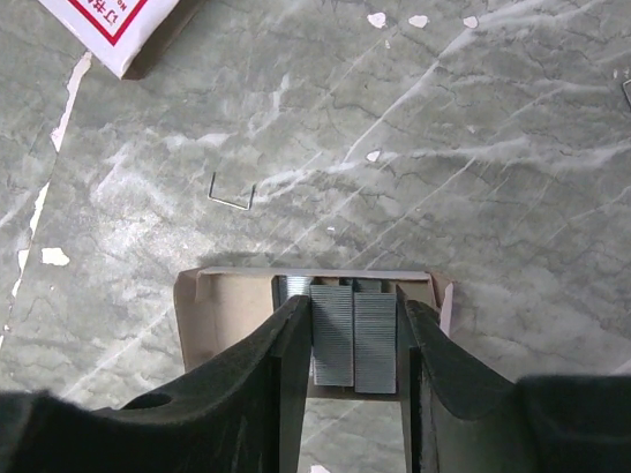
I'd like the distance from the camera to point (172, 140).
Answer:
Looks like 5.9 inches.
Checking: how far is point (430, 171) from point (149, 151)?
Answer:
~3.2 inches
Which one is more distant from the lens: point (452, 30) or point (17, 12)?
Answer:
point (17, 12)
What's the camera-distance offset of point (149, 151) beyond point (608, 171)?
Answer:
0.9 inches, approximately.
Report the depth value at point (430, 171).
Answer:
About 5.4 inches from the camera.
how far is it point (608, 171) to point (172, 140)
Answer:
It comes to 4.8 inches.
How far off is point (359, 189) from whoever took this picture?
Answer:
It's 5.6 inches away.
